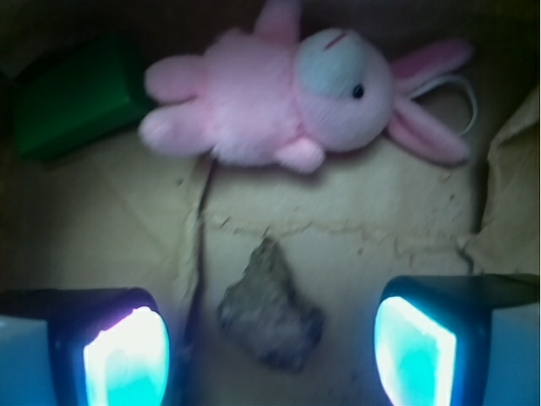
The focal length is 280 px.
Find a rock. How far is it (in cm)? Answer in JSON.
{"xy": [265, 317], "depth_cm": 8.0}
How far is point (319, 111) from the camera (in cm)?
8.1
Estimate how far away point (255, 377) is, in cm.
10.8
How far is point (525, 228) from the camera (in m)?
0.093
